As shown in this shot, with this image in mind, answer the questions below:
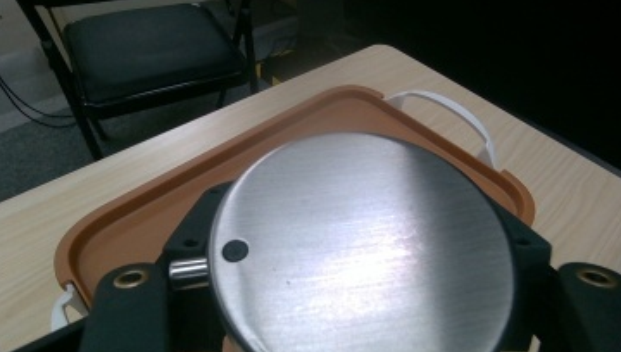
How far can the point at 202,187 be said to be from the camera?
244 millimetres

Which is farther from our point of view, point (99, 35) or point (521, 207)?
point (99, 35)

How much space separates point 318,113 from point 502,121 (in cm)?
27.7

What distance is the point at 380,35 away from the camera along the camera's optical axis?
4.278ft

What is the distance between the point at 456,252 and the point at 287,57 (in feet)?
5.026

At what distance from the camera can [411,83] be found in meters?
0.503

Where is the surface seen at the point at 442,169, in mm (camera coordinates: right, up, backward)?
(30, 1, -86)

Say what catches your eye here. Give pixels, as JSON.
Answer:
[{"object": "white handle", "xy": [445, 113]}]

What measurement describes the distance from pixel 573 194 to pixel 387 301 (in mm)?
414

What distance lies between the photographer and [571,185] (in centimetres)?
39.7

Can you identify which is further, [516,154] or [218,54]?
[218,54]

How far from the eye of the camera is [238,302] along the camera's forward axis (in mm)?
64

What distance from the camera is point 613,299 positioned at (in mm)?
65

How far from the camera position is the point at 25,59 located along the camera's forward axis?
154.3 centimetres

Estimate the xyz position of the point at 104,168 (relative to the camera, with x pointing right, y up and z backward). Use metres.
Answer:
(-0.203, 0.008, -0.364)

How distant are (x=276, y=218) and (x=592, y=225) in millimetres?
402

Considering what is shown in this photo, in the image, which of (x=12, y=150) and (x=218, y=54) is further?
(x=12, y=150)

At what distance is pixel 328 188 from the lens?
8.2cm
